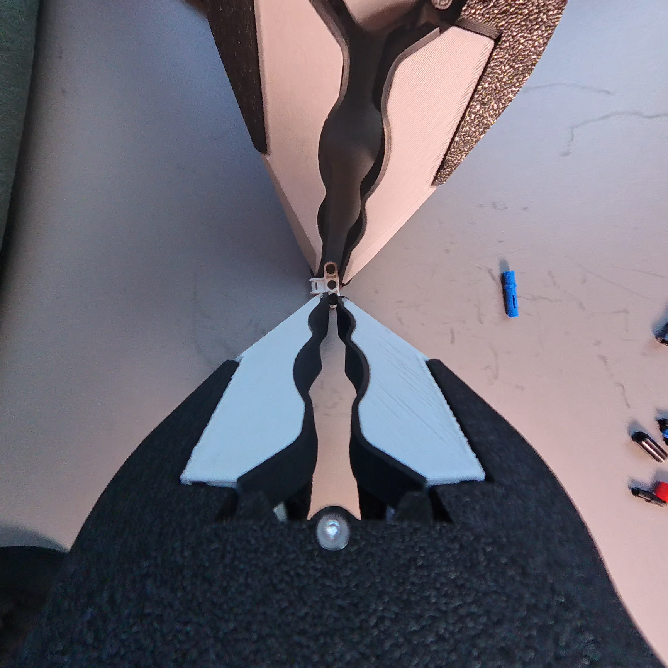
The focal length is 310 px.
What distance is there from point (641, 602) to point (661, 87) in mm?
274

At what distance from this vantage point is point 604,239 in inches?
6.20

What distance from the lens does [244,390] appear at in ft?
0.279

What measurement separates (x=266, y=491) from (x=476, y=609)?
0.042 m

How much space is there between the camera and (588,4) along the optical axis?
0.480 feet

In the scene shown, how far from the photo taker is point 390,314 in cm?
16.7

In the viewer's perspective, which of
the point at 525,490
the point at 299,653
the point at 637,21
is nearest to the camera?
the point at 299,653

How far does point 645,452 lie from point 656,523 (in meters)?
0.042

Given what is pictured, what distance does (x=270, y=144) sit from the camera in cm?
10.7

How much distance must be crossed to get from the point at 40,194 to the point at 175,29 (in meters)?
0.111

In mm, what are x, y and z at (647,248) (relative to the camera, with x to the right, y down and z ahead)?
(160, -43, 157)

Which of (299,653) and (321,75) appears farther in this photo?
(321,75)

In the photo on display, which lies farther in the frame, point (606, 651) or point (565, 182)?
point (565, 182)

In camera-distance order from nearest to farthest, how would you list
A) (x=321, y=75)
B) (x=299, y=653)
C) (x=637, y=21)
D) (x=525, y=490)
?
(x=299, y=653)
(x=525, y=490)
(x=321, y=75)
(x=637, y=21)

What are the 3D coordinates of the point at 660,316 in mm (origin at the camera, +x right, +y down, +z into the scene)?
(170, -9, 160)

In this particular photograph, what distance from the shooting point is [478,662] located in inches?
1.55

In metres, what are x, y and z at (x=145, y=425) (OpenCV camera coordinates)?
(-0.108, 0.052, 0.179)

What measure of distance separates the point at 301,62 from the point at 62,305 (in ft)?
0.577

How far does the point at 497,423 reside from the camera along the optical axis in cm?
7.6

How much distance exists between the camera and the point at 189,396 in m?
0.083

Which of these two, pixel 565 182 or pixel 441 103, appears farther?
pixel 565 182

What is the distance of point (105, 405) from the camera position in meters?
0.179

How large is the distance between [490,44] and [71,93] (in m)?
0.200
